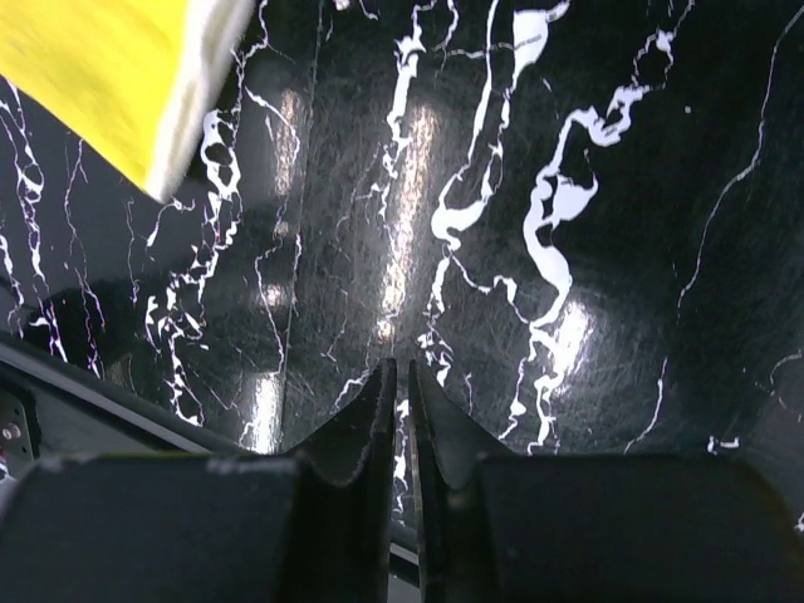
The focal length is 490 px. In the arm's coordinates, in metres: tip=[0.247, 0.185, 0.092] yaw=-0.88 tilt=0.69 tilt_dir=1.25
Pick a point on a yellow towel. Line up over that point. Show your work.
Yellow towel: pixel (130, 72)
Going straight down, the gripper lands at: (476, 299)
Gap right in the picture ≈ -0.173 m
Gap up in the picture ≈ 0.103 m
Picture right, in the arm's axes = (cos(yaw), sin(yaw)) = (cos(-0.88), sin(-0.88)) = (0.637, -0.771)
Picture up, in the arm's axes = (-sin(yaw), cos(yaw)) = (0.771, 0.637)
Move = gap right * picture right + gap up * picture up = -0.173 * (0.637, -0.771) + 0.103 * (0.771, 0.637) = (-0.031, 0.199) m
Target = tip + move = (0.247, 0.185) + (-0.031, 0.199) = (0.216, 0.384) m
Distance to move = sqrt((-0.031)^2 + 0.199^2) = 0.201 m
Already lined up (within 0.02 m)? 0.201 >= 0.02, so no
